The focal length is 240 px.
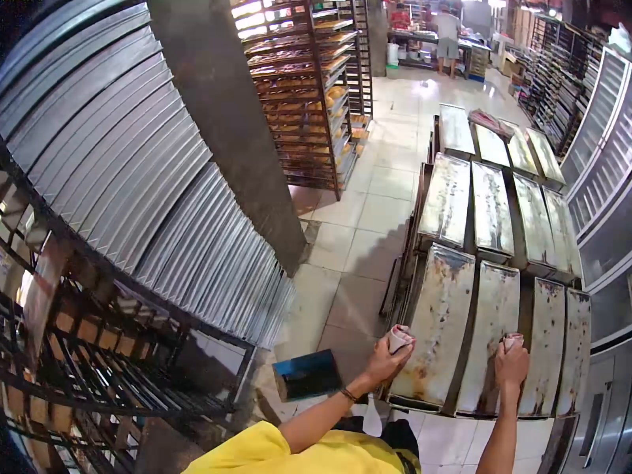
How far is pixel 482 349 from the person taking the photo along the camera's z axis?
0.44 m

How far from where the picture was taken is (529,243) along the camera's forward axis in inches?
21.87

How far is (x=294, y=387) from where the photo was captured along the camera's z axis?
130.9 centimetres

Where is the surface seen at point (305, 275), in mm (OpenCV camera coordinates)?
(-75, 276, 1725)

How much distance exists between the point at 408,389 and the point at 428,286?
0.856 feet

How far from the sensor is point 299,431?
38.8cm

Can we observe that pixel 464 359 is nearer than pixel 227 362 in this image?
Yes

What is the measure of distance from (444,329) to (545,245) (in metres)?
0.49

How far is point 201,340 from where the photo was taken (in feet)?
5.00

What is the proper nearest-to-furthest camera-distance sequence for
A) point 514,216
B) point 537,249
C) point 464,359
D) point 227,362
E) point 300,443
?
point 300,443 < point 464,359 < point 537,249 < point 514,216 < point 227,362

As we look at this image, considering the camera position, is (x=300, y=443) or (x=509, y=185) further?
(x=509, y=185)

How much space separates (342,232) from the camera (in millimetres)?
1936

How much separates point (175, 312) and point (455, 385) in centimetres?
177.3

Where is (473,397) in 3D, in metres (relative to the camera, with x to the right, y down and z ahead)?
(0.365, 0.375, 0.384)

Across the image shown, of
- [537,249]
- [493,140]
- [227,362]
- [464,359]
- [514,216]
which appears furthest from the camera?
[227,362]

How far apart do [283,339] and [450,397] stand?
1.16 meters

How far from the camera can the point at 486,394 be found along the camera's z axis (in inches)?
14.73

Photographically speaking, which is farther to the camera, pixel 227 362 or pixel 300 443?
pixel 227 362

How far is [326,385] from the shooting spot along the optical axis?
1390 mm

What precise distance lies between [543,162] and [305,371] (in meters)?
1.75

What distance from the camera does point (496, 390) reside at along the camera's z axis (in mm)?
365

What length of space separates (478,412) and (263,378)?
1.28 meters

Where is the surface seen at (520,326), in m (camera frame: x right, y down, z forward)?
(0.728, 0.319, 0.594)
